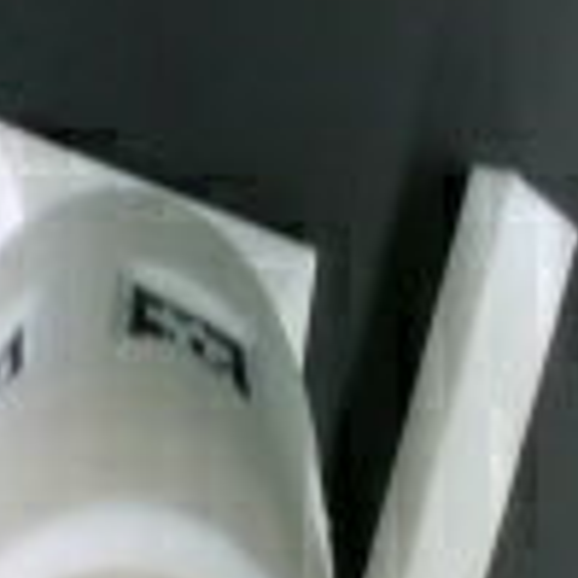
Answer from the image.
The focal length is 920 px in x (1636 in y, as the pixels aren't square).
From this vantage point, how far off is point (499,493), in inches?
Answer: 9.4 inches.
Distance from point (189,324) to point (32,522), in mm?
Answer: Somewhere around 45 millimetres.
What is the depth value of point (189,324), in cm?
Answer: Maybe 14.9 centimetres.
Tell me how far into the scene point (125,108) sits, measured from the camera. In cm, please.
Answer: 24.8 centimetres from the camera.
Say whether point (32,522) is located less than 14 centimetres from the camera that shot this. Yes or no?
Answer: yes
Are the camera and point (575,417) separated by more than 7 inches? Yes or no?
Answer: yes
